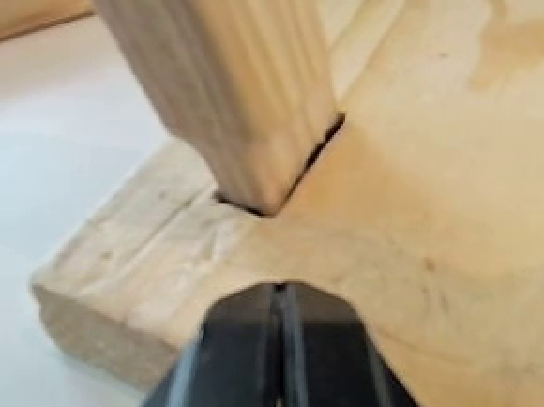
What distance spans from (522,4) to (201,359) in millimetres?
148

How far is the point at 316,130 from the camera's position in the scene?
0.13 m

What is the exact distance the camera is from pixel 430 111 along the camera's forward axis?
13.9cm

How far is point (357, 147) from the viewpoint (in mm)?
131

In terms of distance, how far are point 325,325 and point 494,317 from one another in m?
0.04

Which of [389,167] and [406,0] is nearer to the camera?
[389,167]

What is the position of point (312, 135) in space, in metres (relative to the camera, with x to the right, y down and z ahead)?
(0.009, -0.014, 0.127)

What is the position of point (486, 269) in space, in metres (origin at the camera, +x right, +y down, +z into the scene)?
(0.040, 0.012, 0.107)

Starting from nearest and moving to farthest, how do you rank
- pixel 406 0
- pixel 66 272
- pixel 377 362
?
pixel 377 362 → pixel 66 272 → pixel 406 0

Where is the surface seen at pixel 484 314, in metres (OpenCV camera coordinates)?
(0.038, 0.020, 0.100)

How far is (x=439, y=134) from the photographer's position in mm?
134

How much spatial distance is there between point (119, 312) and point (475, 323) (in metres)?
0.06

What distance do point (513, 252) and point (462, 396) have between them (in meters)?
0.03

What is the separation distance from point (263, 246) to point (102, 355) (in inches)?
1.55

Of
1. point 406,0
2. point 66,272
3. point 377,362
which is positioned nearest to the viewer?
point 377,362

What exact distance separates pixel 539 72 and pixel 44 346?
136 millimetres

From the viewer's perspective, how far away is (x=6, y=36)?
20.2cm

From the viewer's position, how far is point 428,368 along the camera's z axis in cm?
9.3

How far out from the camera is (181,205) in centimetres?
12.0

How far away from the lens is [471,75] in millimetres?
148

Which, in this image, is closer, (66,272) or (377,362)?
(377,362)

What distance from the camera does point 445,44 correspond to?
15.8 cm
